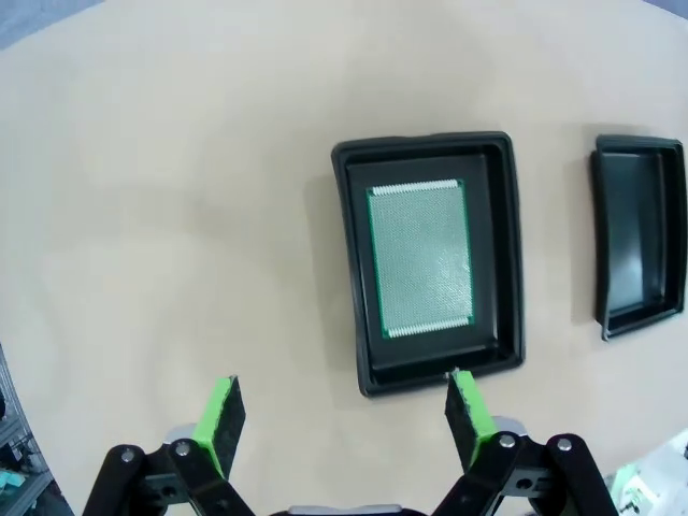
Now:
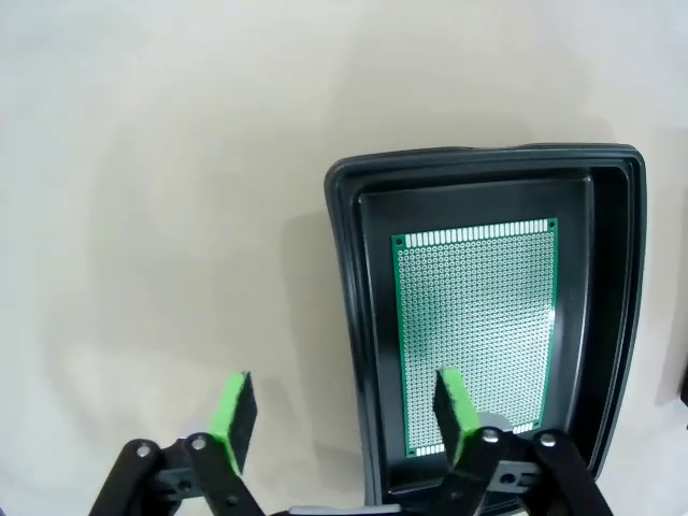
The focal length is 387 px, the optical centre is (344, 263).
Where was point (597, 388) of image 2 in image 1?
[508, 290]
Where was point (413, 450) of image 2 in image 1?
[386, 331]
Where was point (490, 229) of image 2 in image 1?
[423, 185]
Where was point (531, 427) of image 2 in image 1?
[468, 323]
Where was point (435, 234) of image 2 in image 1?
[390, 187]
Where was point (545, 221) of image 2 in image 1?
[455, 181]
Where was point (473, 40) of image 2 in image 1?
[410, 81]
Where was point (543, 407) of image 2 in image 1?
[473, 307]
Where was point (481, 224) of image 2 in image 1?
[417, 181]
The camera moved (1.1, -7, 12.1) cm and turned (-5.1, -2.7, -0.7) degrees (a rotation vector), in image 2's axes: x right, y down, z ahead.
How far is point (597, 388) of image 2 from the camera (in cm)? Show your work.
Same point in image 1: (508, 290)
Lens distortion: too large to triangulate
Estimated depth ~ 17.0 cm
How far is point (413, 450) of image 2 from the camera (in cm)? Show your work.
Same point in image 1: (386, 331)
Lens distortion: too large to triangulate
Estimated depth ~ 19.0 cm
